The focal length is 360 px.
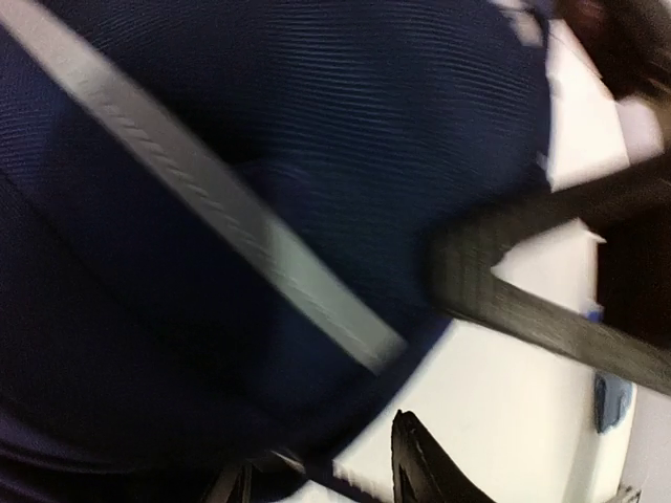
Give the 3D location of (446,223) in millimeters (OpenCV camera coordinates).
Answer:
(25, -4, 71)

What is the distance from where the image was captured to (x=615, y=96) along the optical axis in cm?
9.1

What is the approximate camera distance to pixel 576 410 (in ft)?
0.942

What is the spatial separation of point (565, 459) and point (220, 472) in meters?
0.389

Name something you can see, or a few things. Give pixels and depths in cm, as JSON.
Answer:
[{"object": "black strap", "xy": [524, 304], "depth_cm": 6.4}]

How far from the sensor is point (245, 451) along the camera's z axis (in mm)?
71

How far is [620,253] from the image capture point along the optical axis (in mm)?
86

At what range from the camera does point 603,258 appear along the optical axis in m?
0.090

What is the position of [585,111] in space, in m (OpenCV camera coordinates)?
(0.385, -0.198, 0.408)

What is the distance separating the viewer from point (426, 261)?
0.229 feet

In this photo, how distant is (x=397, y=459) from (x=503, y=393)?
214 millimetres

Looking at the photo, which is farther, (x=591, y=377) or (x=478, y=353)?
(x=591, y=377)

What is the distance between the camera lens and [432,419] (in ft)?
0.721

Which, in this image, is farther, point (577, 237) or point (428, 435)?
point (577, 237)

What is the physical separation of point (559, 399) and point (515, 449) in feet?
0.248

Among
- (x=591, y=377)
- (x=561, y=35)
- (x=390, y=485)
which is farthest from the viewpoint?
(x=561, y=35)

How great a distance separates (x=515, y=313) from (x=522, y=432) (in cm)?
27.5

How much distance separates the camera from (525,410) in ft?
0.839
